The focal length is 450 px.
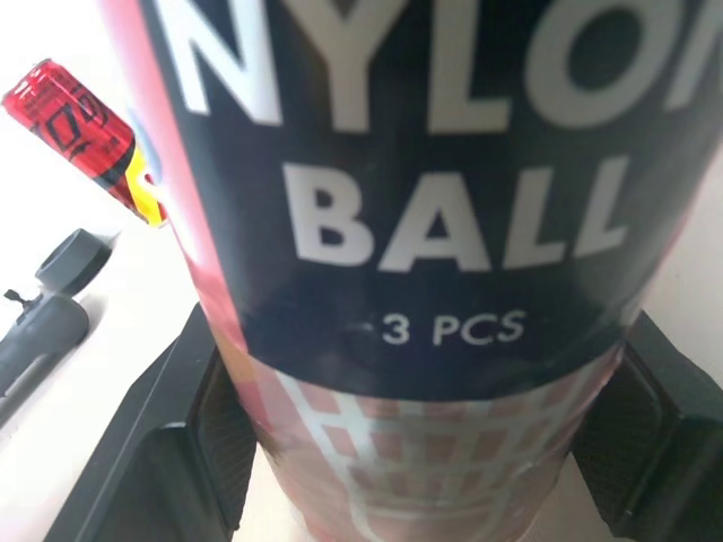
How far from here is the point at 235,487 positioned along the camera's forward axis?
0.065m

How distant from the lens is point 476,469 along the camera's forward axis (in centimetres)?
5.7

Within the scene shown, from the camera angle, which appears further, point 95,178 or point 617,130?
point 95,178

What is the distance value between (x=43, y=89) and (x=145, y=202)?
110 millimetres

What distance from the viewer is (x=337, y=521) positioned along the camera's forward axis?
6.7cm

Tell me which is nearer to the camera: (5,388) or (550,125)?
(550,125)

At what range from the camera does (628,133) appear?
4.0cm

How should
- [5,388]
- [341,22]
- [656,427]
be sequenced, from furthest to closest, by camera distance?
[5,388] → [656,427] → [341,22]

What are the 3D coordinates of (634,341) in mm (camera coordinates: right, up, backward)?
(39, -10, -63)

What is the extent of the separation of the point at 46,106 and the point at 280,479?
398 mm

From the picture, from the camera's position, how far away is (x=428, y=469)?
0.056 metres

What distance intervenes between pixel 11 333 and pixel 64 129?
0.165m

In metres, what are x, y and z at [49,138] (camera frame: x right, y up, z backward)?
(-0.254, 0.108, -0.354)

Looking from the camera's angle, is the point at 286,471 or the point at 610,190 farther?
the point at 286,471

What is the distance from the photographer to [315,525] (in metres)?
0.072

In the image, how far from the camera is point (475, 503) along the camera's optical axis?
61 millimetres

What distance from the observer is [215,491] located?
61 millimetres

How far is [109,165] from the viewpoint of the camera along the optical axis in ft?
1.225

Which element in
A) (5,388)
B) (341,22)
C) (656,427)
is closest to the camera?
(341,22)

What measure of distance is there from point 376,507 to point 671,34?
6.3cm

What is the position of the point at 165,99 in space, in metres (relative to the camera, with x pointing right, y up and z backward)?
(-0.019, 0.017, -0.043)

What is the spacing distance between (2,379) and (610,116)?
411 mm

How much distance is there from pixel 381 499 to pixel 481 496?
0.045ft
